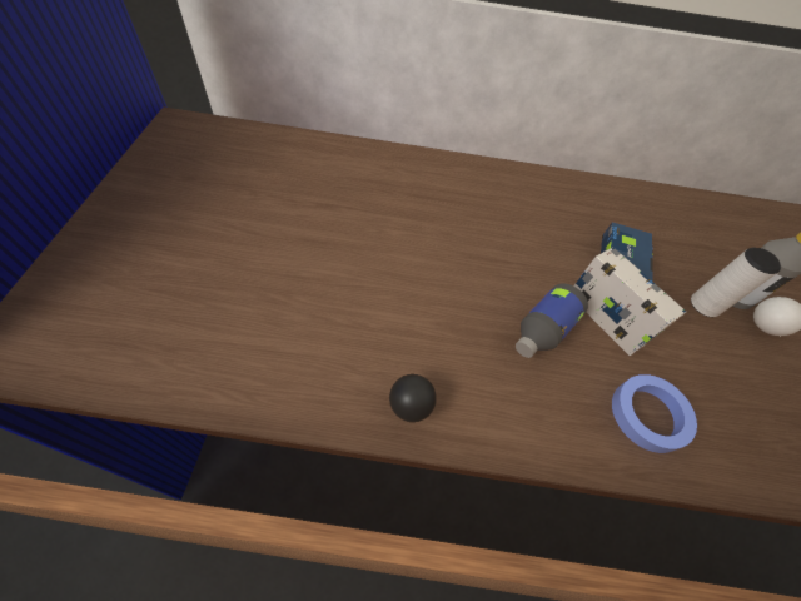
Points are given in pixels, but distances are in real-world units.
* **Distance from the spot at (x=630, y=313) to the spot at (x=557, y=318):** 4.7 inches
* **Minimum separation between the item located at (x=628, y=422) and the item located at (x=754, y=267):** 7.6 inches
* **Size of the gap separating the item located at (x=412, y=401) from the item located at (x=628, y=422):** 10.8 inches
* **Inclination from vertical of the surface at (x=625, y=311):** 0 degrees
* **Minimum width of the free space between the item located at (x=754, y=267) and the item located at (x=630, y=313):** 5.5 inches
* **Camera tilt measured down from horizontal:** 56 degrees
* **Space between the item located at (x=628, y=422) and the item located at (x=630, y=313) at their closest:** 1.7 inches
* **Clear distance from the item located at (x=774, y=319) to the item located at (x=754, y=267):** 1.7 inches
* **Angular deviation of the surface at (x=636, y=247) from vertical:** 90 degrees
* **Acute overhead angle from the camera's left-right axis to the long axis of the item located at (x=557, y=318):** 46 degrees
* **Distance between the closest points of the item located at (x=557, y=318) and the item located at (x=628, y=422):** 4.2 inches
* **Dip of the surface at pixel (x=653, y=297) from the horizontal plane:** 1 degree
